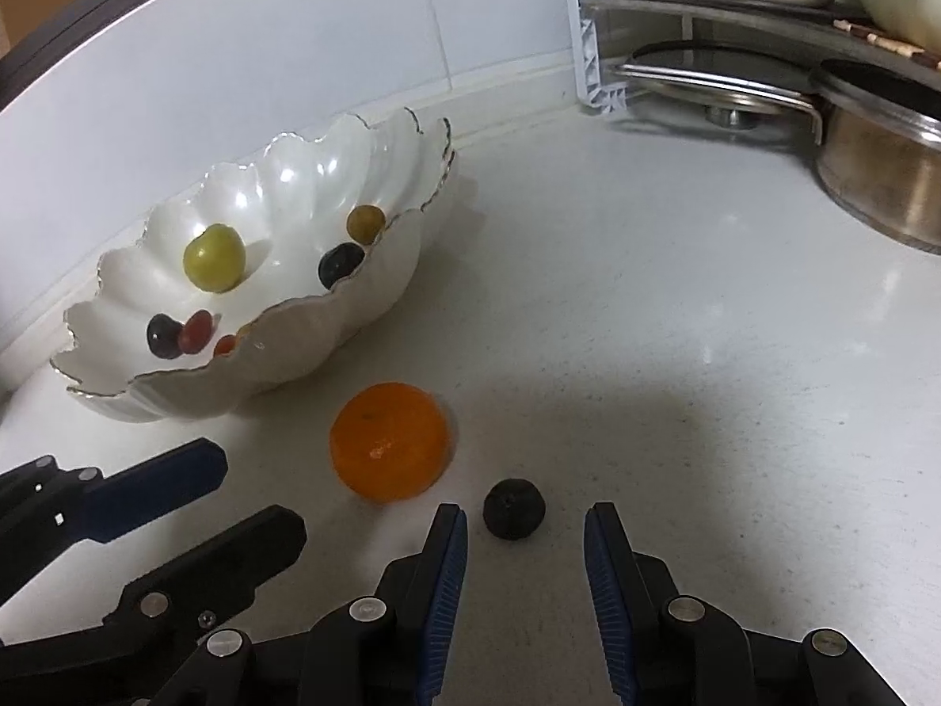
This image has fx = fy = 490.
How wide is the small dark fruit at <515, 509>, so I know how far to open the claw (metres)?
0.022 metres.

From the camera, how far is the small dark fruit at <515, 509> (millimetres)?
163 millimetres.

